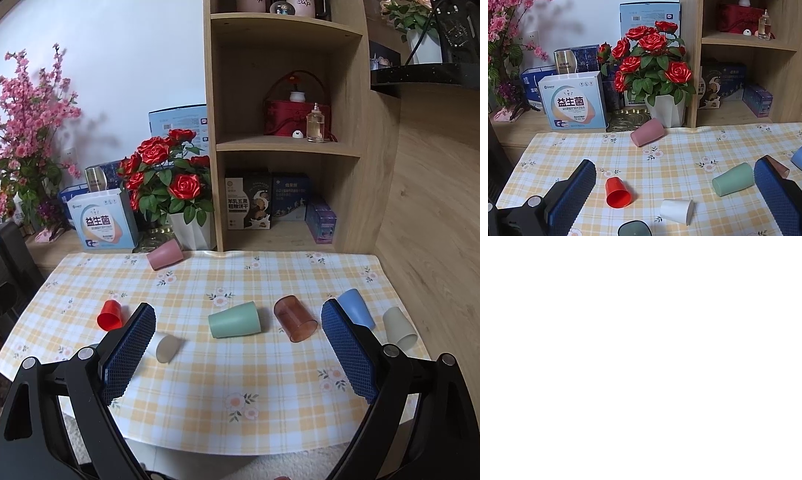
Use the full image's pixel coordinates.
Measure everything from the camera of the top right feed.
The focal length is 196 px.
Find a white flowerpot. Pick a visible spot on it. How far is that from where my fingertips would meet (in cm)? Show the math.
Where the fingertips would meet: at (673, 154), depth ≈ 13.1 cm
White flowerpot: at (667, 112), depth ≈ 71.5 cm
Ahead = object depth - fingertip depth = 71.5 - 13.1 = 58.4 cm
Right of the fingertips ≈ -2.2 cm
Down from the fingertips ≈ -0.3 cm
Total distance = √(ahead² + right² + down²) = √(58.4² + (-2.2)² + (-0.3)²) = 58.4 cm
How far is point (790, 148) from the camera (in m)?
0.650
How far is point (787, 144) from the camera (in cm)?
67.2
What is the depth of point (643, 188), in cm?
50.7
